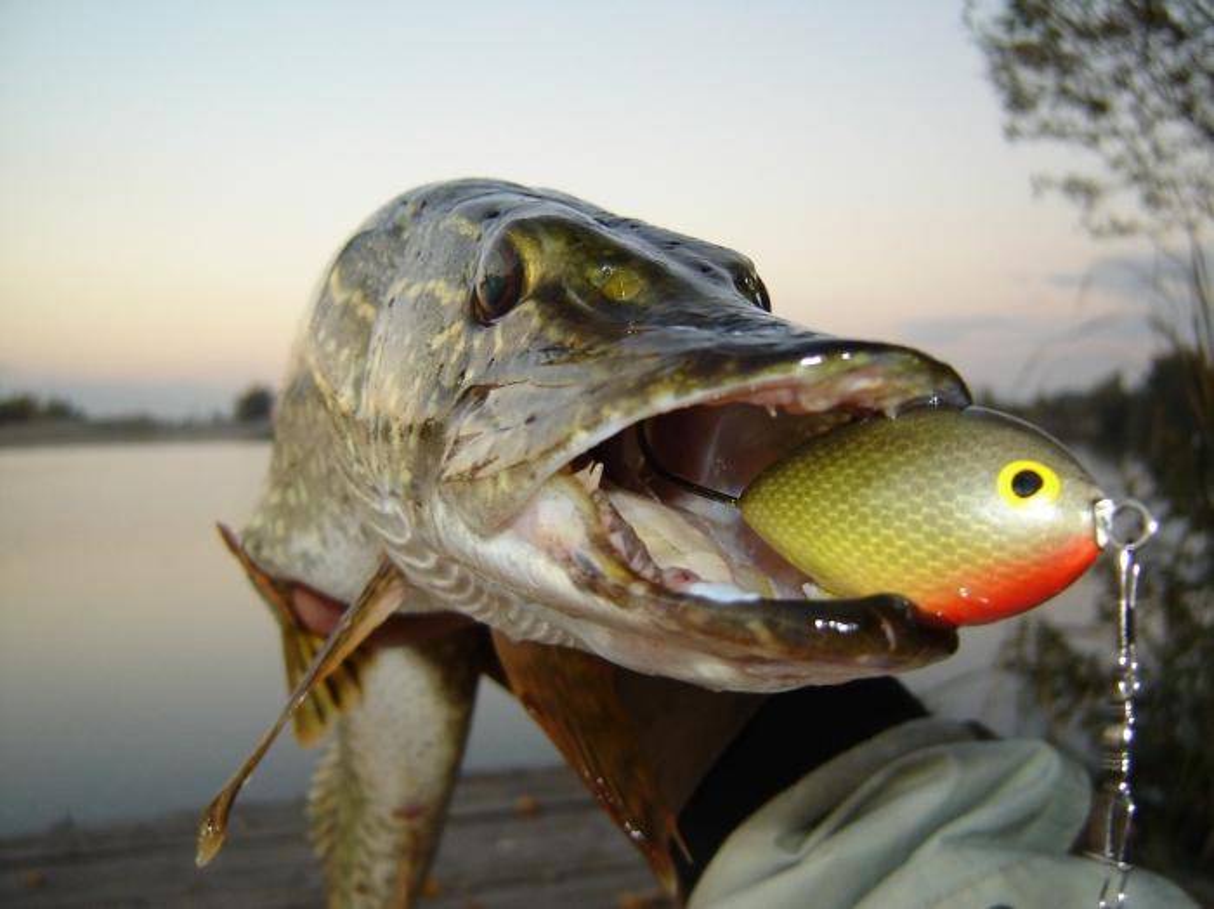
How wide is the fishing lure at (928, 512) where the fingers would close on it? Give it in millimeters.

Somewhere near 37 millimeters.

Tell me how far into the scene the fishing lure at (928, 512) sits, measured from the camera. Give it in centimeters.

Roughly 29.8 centimeters from the viewpoint.

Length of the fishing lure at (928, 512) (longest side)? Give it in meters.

About 0.080 meters.

